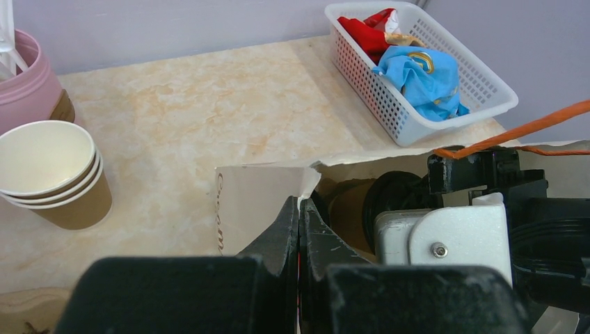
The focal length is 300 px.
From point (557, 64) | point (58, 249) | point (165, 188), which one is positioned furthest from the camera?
point (557, 64)

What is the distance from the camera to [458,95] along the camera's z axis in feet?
1.968

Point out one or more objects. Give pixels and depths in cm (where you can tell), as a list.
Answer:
- red cloth (365,31): 54.3 cm
- orange bag handle (518,129)
- blue cloth (428,80): 49.6 cm
- beige marbled tabletop (195,104): 51.7 cm

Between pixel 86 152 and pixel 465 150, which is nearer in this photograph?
pixel 465 150

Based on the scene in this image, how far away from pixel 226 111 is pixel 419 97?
328 mm

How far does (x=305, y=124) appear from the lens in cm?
54.6

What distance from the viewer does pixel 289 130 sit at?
0.530 metres

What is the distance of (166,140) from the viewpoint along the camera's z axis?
463 mm

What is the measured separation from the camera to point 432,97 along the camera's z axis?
0.502 metres

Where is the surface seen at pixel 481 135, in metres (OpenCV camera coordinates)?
(0.391, -0.068, 0.641)

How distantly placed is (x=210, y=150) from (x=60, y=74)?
0.969 ft

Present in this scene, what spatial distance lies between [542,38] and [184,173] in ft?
2.485

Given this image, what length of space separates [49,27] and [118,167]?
9.52 inches

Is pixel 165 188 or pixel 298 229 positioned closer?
pixel 298 229

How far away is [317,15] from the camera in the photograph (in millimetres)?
690

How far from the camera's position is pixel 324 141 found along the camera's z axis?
532 millimetres

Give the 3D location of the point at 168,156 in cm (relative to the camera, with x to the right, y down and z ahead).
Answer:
(-19.7, -1.5, 44.7)

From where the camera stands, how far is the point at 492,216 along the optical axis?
10.5 cm
